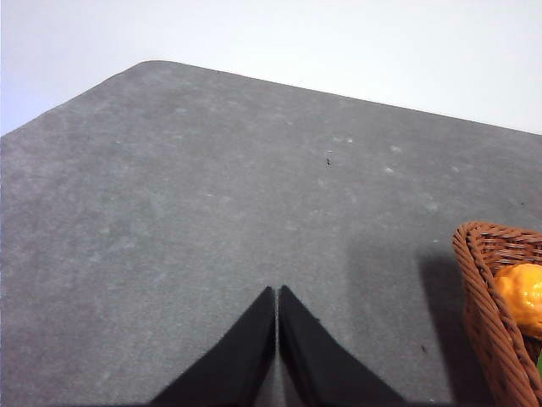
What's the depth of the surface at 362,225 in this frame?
38 cm, roughly.
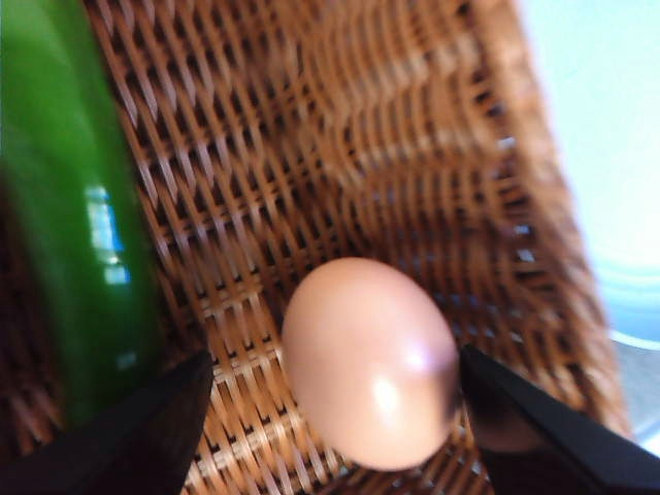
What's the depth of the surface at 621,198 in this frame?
19 cm, roughly.
